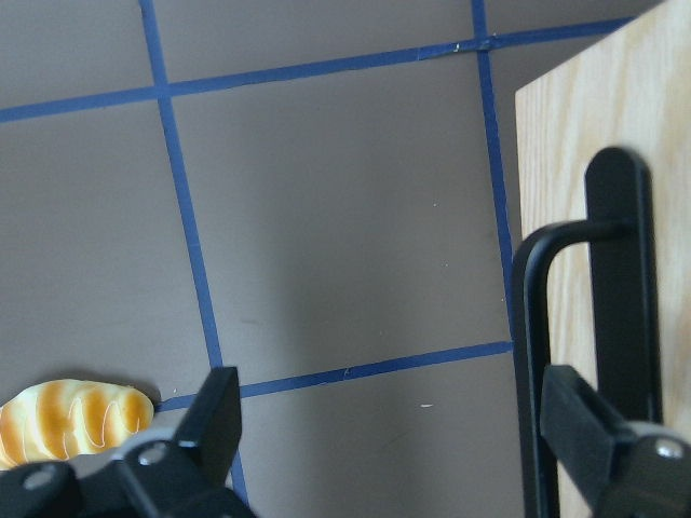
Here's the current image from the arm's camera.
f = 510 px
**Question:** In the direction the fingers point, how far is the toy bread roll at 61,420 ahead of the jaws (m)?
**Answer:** 0.177 m.

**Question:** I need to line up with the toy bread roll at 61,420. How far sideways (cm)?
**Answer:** 22.6 cm to the left, approximately.

